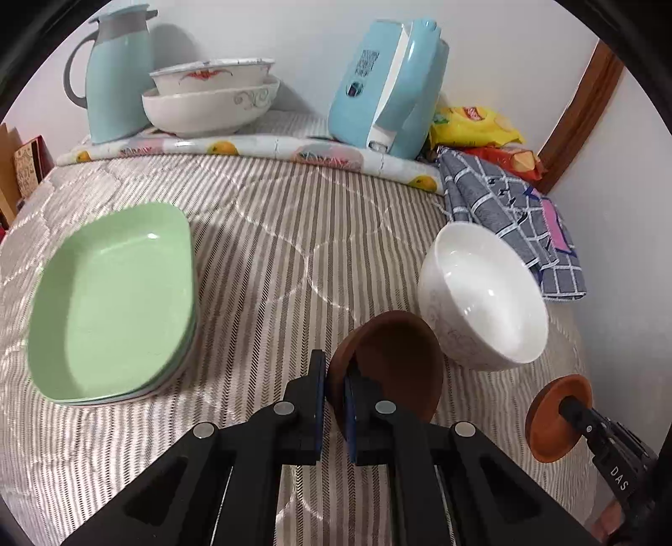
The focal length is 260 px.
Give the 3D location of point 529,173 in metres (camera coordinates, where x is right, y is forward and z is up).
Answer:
(0.283, 0.263, 0.170)

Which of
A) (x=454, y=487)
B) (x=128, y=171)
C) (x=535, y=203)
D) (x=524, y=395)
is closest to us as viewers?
(x=454, y=487)

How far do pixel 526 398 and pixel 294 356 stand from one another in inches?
8.29

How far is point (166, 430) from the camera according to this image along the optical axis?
11.2 centimetres

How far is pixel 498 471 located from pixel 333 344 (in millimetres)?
133

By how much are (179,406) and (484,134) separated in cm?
48.7

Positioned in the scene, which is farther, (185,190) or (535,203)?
(535,203)

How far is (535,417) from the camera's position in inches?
6.02

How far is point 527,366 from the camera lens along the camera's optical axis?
0.19m

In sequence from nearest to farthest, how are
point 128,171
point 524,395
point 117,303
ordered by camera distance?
point 117,303 → point 524,395 → point 128,171

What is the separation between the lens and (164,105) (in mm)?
183

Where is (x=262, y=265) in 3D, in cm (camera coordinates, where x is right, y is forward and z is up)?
(-5.3, 18.9, 2.0)

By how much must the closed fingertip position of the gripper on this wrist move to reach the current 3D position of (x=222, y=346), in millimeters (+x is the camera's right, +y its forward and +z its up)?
(-69, 20, 0)

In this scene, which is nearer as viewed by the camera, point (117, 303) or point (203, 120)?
point (117, 303)

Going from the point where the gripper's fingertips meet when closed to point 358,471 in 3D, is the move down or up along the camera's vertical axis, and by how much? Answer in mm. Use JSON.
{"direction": "down", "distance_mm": 73}

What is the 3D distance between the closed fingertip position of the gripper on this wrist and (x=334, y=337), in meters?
0.04

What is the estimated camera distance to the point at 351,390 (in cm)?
8.3

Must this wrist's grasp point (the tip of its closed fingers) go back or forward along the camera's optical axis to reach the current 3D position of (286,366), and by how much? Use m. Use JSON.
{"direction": "forward", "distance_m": 0.023}

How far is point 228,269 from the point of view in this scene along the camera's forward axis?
18.1 centimetres

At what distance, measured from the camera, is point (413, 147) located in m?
0.30

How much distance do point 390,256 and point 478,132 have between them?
290 millimetres

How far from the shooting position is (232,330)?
15.8cm

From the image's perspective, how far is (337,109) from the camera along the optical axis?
28.5 centimetres

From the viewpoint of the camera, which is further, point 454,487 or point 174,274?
point 174,274

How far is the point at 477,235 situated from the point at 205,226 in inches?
9.09

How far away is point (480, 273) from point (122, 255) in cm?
29.7

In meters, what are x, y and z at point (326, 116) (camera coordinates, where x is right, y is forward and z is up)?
(-0.010, 0.373, 0.304)
